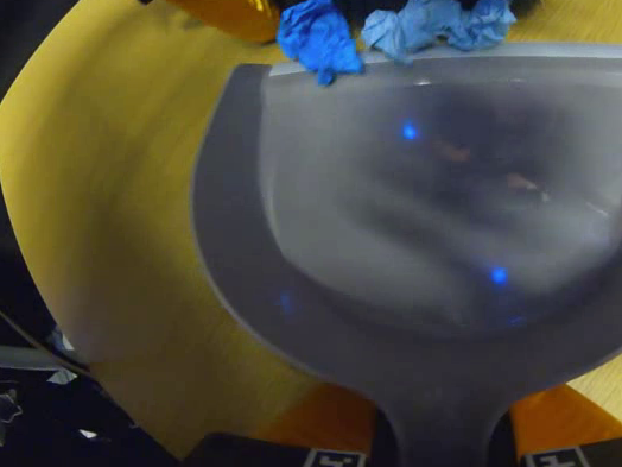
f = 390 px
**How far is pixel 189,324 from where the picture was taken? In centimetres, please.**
18.1 centimetres

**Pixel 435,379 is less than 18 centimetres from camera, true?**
yep

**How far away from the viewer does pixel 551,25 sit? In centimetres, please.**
12.8 centimetres

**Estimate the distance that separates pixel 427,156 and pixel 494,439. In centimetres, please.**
11.6 centimetres

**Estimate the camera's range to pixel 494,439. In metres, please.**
0.079 metres

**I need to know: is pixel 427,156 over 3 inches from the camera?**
yep

